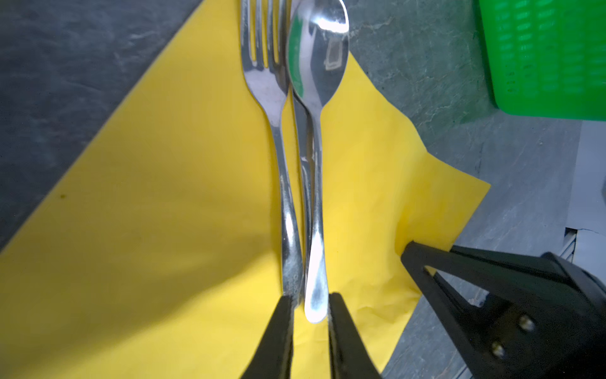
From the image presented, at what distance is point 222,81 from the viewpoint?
0.096m

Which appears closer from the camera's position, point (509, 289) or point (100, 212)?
point (100, 212)

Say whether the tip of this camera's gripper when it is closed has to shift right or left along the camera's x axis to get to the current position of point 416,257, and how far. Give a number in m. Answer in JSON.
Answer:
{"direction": "right", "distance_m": 0.074}

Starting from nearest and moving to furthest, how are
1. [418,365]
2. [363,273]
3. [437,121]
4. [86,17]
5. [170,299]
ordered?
[86,17]
[170,299]
[363,273]
[437,121]
[418,365]

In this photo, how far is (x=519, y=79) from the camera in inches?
6.99

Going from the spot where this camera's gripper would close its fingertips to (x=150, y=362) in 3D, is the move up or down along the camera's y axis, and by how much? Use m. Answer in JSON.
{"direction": "down", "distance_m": 0.025}

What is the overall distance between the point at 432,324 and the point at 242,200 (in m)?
0.232

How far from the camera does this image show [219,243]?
10.4cm

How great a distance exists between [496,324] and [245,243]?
148 mm

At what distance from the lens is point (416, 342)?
209mm

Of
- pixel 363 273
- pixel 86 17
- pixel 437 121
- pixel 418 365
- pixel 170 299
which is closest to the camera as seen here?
pixel 86 17

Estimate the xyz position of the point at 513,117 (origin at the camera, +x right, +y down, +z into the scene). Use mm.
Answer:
(232, -72, 239)

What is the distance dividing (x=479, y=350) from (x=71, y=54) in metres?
0.226

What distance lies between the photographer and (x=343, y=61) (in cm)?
10.8

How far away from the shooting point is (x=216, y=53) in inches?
3.66

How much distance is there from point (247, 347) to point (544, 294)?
0.499ft

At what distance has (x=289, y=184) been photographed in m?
0.115

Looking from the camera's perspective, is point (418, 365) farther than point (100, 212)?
Yes

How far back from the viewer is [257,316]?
0.393 feet

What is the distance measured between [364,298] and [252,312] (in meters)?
0.085

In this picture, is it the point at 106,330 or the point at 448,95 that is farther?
the point at 448,95

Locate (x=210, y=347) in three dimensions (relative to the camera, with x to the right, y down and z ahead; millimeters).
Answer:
(-49, 78, 109)

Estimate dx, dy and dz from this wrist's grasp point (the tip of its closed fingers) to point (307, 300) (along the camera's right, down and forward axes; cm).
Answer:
(0.1, 1.4, 3.5)

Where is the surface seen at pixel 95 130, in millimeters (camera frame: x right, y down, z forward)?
(-78, -19, 79)

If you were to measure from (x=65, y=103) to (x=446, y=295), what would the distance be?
0.681 ft

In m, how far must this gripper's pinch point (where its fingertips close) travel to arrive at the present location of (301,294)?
0.036

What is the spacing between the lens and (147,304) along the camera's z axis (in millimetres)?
94
